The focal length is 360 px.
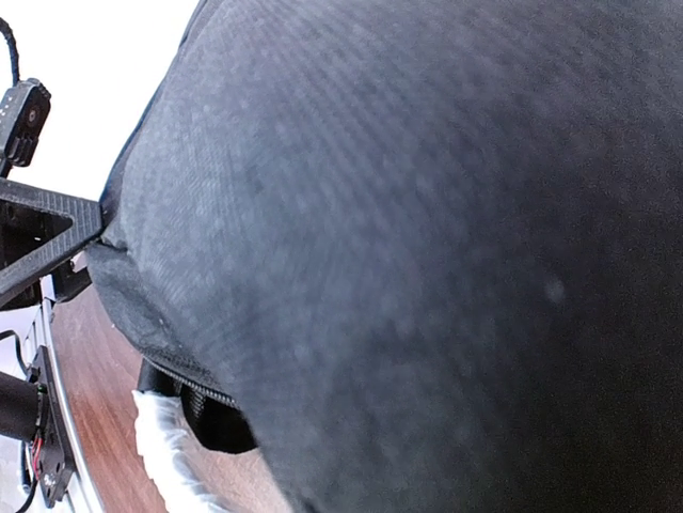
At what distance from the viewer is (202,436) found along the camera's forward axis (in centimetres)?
12.9

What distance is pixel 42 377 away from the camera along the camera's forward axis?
0.893ft

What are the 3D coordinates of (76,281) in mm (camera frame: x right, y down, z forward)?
(-188, 19, 203)

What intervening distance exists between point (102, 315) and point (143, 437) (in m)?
0.205

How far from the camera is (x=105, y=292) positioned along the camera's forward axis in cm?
13.4

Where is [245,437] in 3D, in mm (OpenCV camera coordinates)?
(-45, 81, 142)

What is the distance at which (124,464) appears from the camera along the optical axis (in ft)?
0.581

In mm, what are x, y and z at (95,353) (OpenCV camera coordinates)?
(-215, 84, 250)

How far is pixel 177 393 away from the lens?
13.4 cm

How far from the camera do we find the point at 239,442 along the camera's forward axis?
5.50 inches

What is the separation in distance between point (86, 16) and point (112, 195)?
0.414m

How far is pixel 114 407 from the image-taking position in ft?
0.676

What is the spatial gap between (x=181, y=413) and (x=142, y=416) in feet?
0.057

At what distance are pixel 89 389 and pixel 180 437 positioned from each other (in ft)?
0.629

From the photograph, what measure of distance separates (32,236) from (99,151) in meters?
0.315

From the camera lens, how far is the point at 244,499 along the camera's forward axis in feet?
0.436

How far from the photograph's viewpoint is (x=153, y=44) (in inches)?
15.75
